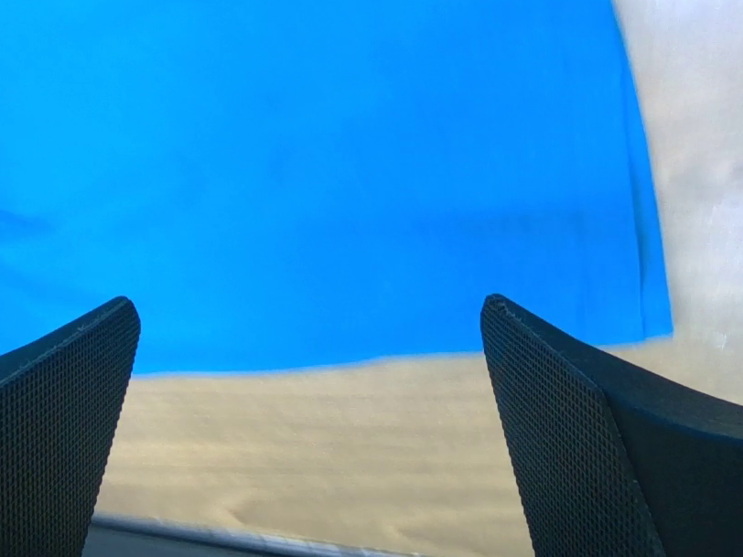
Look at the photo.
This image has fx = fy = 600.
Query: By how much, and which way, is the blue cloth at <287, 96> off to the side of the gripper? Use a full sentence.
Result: I need to move sideways to line up with the blue cloth at <287, 96>, and the move is 1.4 centimetres left.
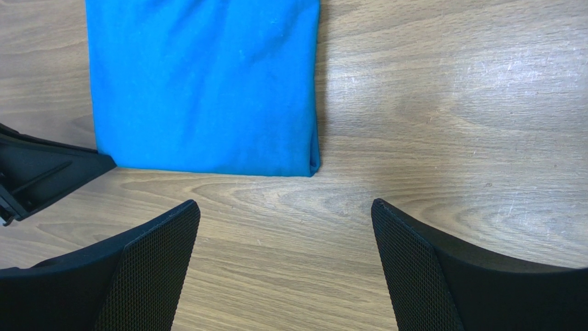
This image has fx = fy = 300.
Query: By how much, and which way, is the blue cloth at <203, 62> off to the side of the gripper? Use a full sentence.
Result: I need to move sideways to line up with the blue cloth at <203, 62>, and the move is 6.7 centimetres left.
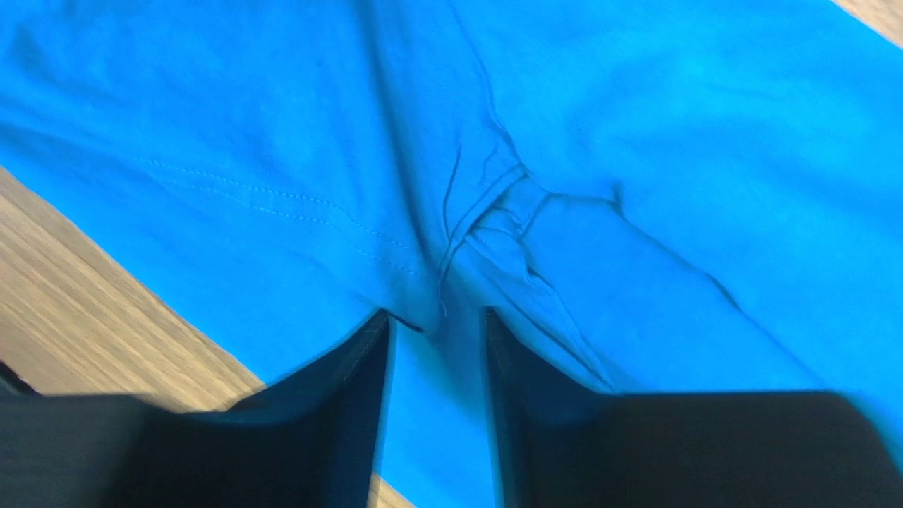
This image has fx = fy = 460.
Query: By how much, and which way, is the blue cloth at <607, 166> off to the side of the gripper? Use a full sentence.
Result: I need to move sideways to line up with the blue cloth at <607, 166>, and the move is 5.1 centimetres right.
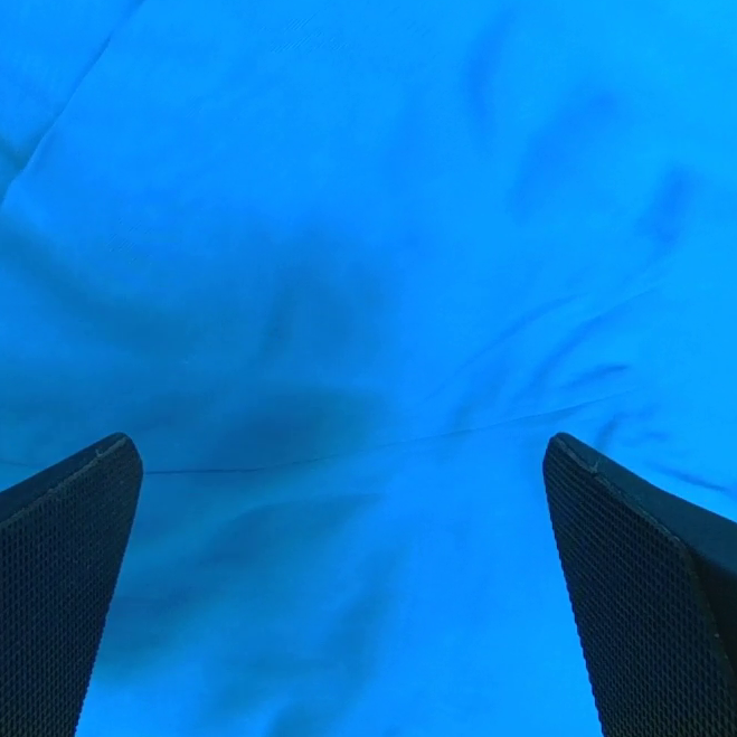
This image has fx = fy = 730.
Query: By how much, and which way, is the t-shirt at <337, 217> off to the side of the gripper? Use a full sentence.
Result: I need to move sideways to line up with the t-shirt at <337, 217>, and the move is 0.3 centimetres left.
